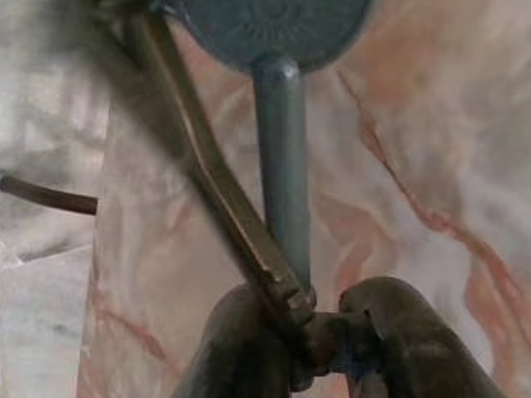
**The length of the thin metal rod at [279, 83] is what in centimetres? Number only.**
3.0

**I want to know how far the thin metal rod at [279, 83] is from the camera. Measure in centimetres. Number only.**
8.5

